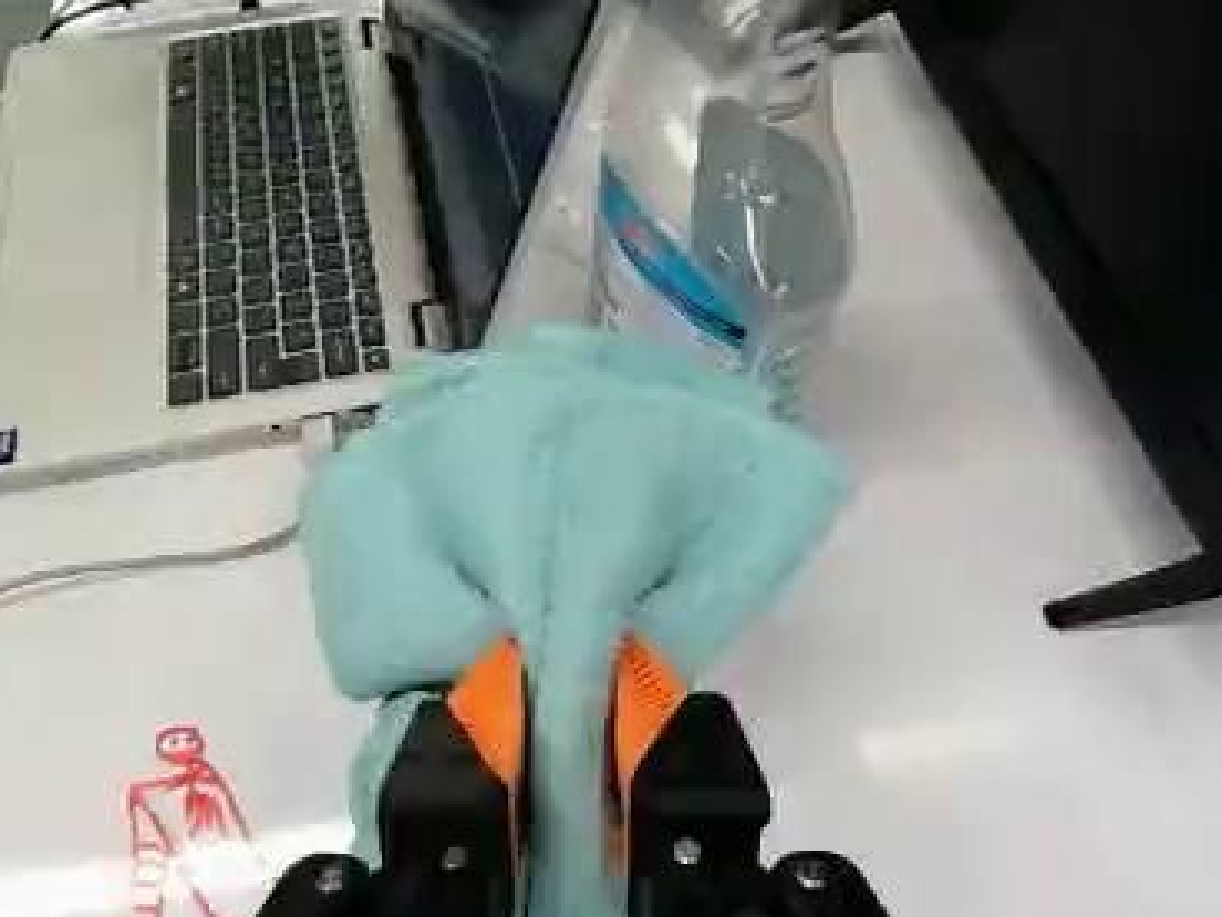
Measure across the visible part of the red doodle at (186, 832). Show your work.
True size ≈ 4.3 cm
Edges: (131, 835), (248, 829)
Size in pixels = sqrt((248 - 131)^2 + (835 - 829)^2) = 117 px
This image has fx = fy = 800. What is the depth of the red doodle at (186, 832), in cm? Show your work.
Distance = focal length * true size / size in pixels = 800 * 4.3 / 117 = 29.4 cm
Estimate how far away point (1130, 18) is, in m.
0.286
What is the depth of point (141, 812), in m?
0.296
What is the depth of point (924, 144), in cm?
45.5
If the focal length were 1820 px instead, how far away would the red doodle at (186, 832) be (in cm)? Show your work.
Distance = focal length * true size / size in pixels = 1820 * 4.3 / 117 = 66.9 cm
